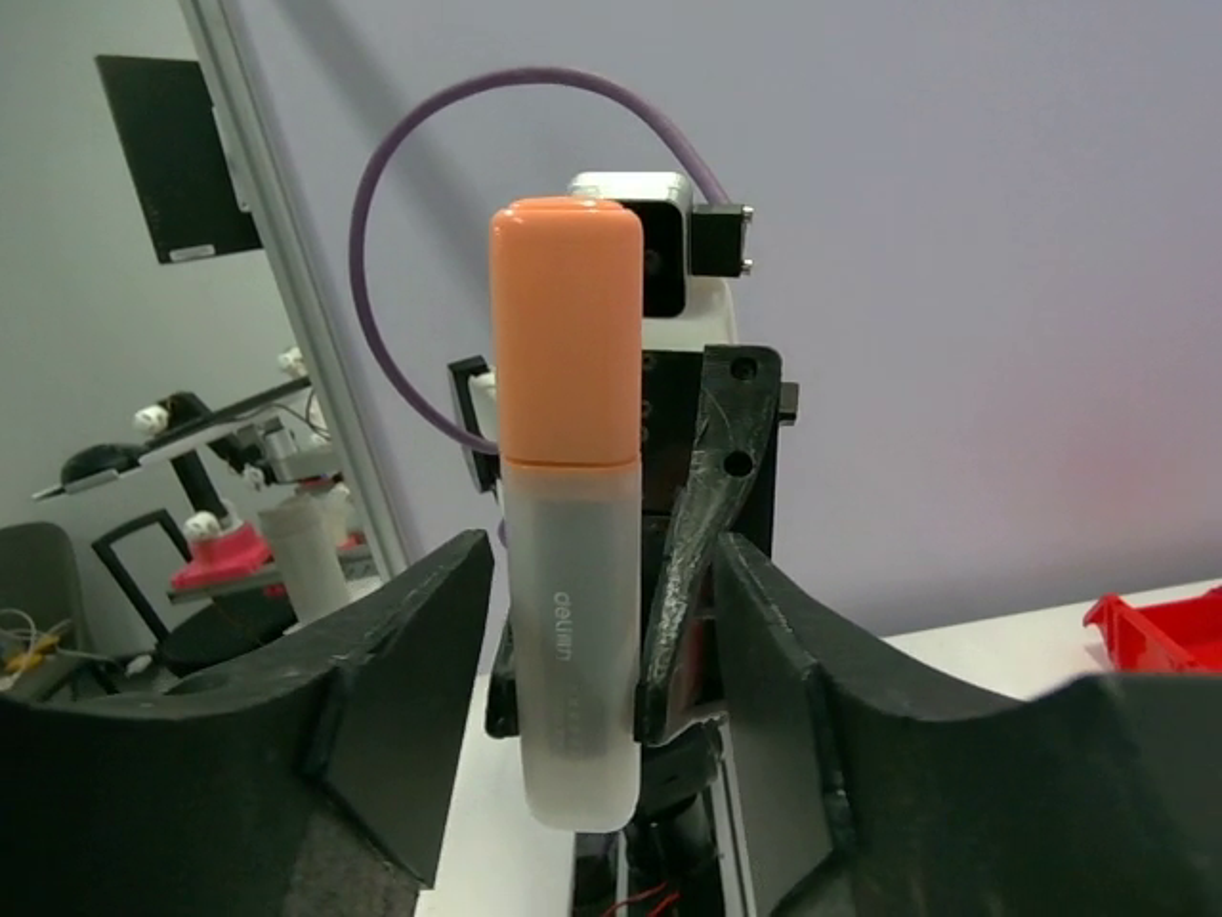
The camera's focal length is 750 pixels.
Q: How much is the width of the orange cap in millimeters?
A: Roughly 23 millimetres
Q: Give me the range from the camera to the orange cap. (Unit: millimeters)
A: Roughly 112 millimetres
